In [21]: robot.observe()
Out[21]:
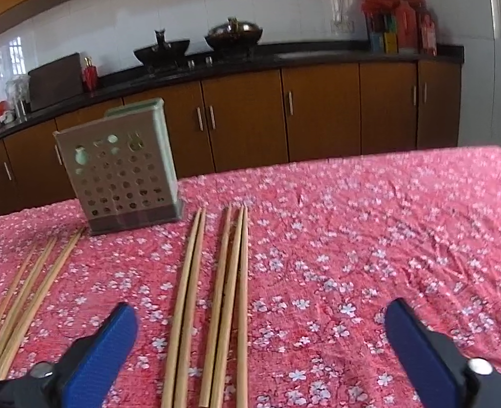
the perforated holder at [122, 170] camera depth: 34.9 cm.
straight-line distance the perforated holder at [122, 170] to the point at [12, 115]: 212.9 cm.
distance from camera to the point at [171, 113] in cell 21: 143.0 cm.
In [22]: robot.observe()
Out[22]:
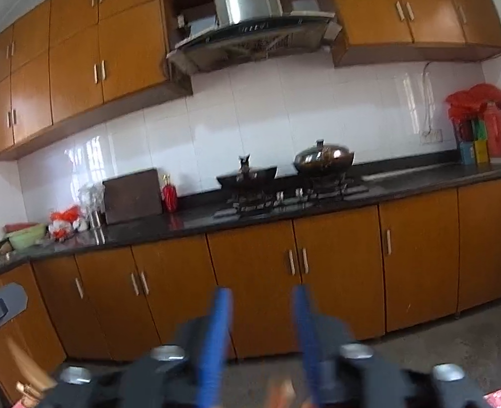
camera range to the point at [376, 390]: 6.3 cm.
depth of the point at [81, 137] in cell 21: 31.8 cm.
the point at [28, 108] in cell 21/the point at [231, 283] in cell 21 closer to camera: The point at [231, 283] in cell 21.
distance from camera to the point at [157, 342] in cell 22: 150.1 cm.
